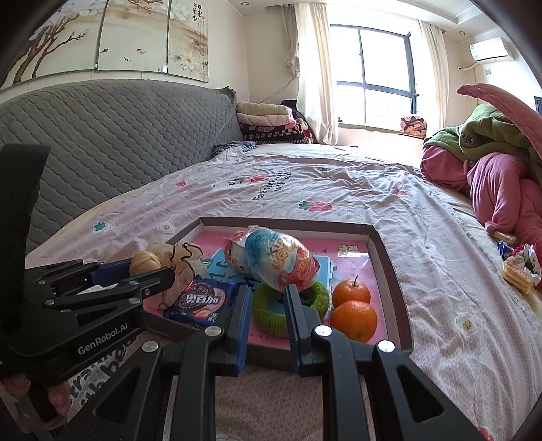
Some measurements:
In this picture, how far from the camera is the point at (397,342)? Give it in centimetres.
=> 13.5 cm.
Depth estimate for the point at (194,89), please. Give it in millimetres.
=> 1116 mm.
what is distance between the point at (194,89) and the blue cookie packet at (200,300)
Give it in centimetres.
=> 150.3 cm.
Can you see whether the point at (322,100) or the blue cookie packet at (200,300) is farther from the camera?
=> The point at (322,100).
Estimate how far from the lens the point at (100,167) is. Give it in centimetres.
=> 56.8 cm.
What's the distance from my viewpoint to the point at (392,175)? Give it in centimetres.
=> 64.1 cm.
